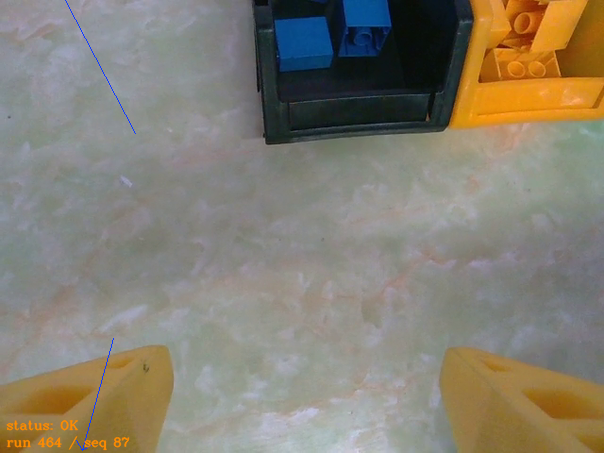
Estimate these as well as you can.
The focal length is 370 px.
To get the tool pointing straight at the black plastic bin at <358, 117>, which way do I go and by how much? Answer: 31 mm to the right, 19 mm up.
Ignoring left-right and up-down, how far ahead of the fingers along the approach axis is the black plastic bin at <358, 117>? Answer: 167 mm.
